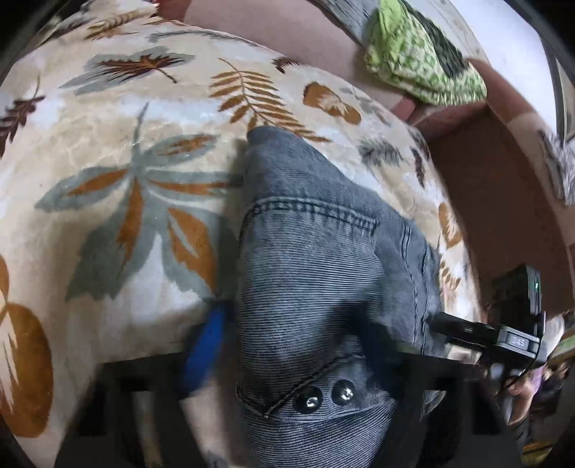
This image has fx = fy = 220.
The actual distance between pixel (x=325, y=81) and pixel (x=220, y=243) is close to 0.435 m.
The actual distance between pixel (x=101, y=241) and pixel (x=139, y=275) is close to 0.031 m.
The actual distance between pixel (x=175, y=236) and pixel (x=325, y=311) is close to 0.093 m.
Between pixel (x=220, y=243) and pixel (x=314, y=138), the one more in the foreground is pixel (x=220, y=243).
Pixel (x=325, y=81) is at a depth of 0.363 m.
